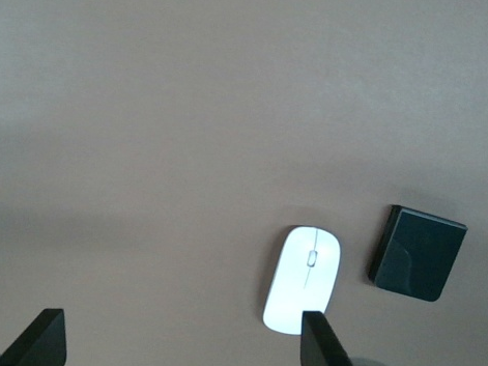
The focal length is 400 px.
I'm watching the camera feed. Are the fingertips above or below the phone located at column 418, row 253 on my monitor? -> below
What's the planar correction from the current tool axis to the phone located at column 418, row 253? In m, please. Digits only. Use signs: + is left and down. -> (-0.21, 0.03)
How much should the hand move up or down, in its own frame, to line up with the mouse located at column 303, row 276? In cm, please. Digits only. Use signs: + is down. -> 5
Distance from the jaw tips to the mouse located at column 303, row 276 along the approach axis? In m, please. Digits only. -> 0.21
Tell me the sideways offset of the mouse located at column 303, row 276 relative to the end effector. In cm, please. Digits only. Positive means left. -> -10
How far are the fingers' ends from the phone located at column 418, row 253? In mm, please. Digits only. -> 312
